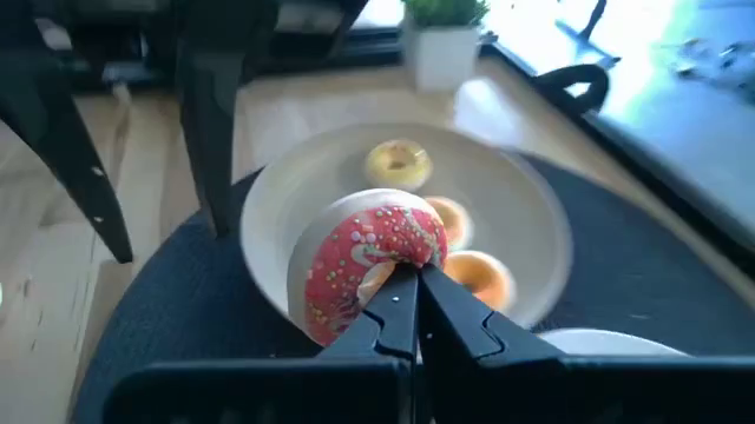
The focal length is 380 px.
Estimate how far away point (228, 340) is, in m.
0.208
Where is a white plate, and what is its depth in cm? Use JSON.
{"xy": [480, 177], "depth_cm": 28.5}
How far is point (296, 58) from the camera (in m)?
0.186
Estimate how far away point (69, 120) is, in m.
0.102
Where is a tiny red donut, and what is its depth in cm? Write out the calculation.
Pixel: (392, 233)
Endpoints: (307, 302), (434, 214)
Apparent size = √((434 − 307)² + (302 − 214)²) = 155 px
Physical size ≈ 4.4 cm
Distance from the camera = focal length × physical size ÷ apparent size = 380 × 4.4 ÷ 155 = 10.8 cm
